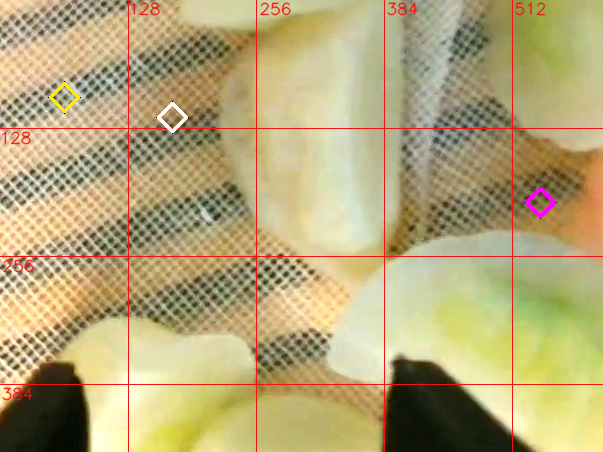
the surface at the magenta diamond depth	6.5 inches.
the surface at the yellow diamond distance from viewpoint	6.5 inches.
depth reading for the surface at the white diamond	6.5 inches.
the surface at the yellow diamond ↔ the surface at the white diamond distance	0.8 inches.
